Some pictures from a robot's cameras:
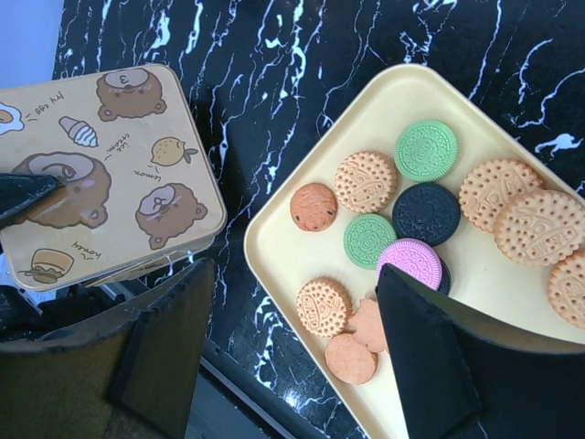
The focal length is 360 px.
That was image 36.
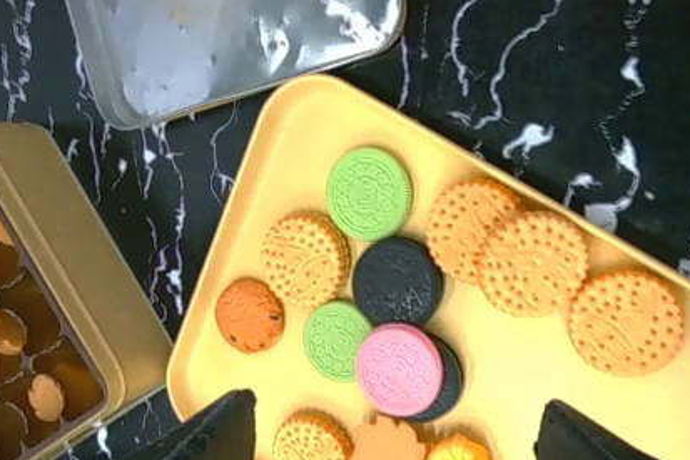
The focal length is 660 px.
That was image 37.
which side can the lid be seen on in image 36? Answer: Left.
